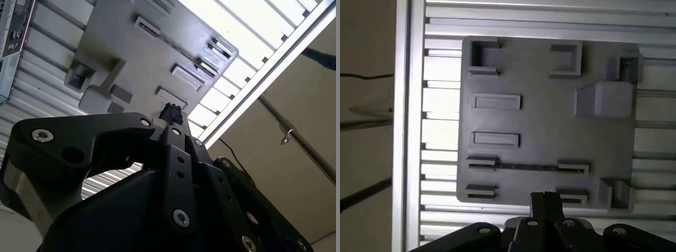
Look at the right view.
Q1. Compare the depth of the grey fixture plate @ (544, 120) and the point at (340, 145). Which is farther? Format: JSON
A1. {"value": "point at (340, 145)"}

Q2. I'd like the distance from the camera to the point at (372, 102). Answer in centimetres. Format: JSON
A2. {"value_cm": 119.0}

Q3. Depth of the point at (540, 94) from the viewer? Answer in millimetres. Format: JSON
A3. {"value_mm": 360}

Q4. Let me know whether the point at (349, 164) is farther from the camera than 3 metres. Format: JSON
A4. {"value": false}

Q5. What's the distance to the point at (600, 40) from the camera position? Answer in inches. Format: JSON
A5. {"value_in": 14.1}

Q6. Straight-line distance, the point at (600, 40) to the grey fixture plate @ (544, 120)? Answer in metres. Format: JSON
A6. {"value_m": 0.120}

